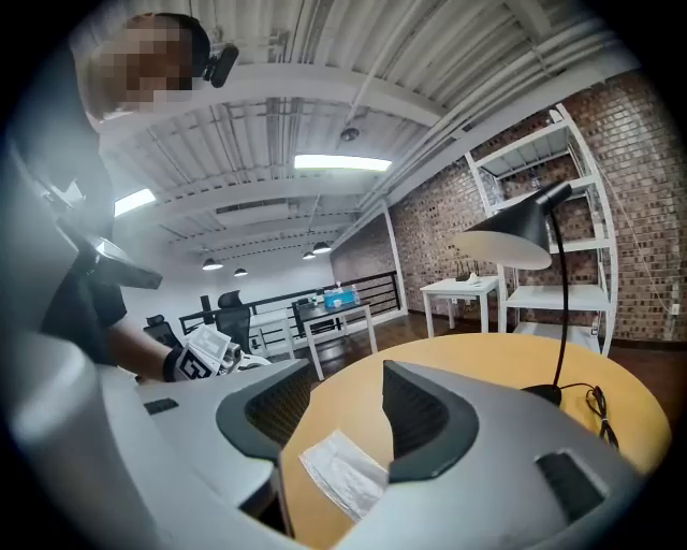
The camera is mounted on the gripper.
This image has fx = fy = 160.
The distance between the lens and the surface at (433, 214) is 7.7 feet.
The real-world distance between the surface at (440, 350) and the surface at (319, 405) is approximately 1.6 feet.
The surface at (319, 405) appears at a camera distance of 1.4 feet.
